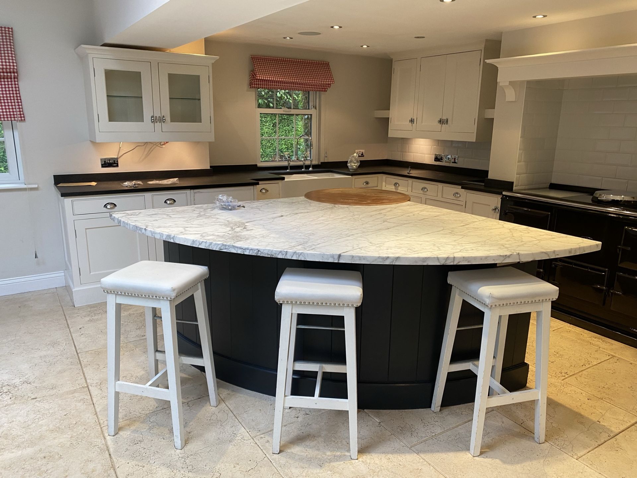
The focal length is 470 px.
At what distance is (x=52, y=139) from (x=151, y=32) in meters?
1.45

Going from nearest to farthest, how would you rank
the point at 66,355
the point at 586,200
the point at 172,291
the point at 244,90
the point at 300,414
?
the point at 172,291, the point at 300,414, the point at 66,355, the point at 586,200, the point at 244,90

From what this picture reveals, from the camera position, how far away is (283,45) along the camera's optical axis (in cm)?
530

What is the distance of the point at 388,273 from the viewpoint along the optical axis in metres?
2.32

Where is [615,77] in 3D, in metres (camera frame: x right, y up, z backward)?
(2.39, 1.30, -3.79)

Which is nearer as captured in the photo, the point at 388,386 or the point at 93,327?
the point at 388,386

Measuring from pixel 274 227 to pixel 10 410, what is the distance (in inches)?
65.1

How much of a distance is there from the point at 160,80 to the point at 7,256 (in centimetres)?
199

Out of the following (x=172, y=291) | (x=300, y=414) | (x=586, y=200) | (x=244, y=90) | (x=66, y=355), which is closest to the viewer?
(x=172, y=291)

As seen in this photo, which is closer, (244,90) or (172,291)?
(172,291)

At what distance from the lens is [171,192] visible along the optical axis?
407cm

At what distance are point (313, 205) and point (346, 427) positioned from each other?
1408 millimetres

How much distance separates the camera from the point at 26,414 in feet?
7.88

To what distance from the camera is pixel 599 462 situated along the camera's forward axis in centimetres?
210

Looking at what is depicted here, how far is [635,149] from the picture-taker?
3.75m

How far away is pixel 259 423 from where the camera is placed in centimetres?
233

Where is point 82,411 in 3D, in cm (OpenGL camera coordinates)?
(-121, -89, -242)

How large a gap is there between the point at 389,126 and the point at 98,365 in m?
4.41

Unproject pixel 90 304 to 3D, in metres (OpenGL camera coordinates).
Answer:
(-1.87, -0.54, -3.87)

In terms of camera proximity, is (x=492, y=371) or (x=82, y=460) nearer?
(x=82, y=460)

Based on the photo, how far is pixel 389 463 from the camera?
2.06 m

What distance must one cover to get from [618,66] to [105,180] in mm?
4196

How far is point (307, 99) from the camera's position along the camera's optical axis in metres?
5.71
